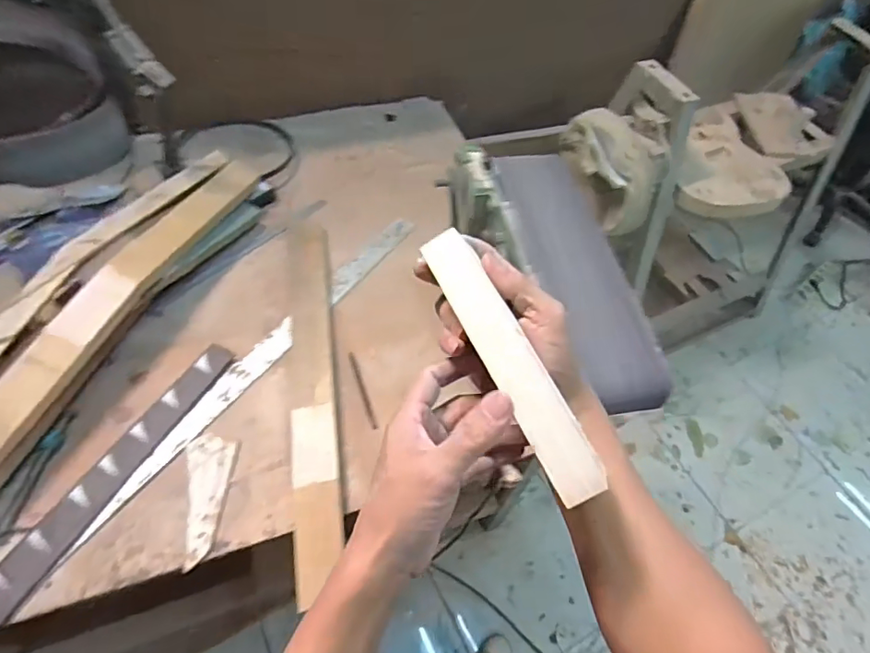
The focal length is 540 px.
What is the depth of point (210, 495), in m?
0.717
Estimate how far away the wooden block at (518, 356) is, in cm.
34.0
